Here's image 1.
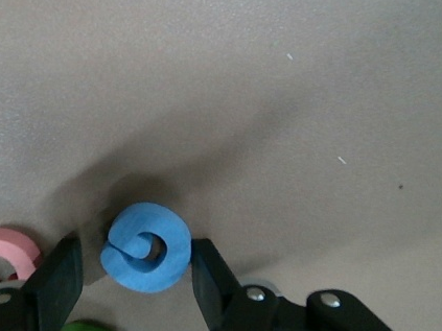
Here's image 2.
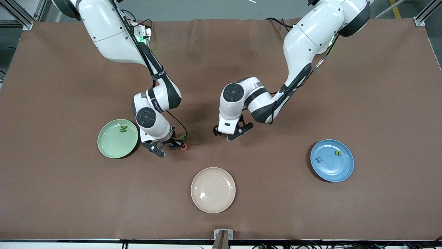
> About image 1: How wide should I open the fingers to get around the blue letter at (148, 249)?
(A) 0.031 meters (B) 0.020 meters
A
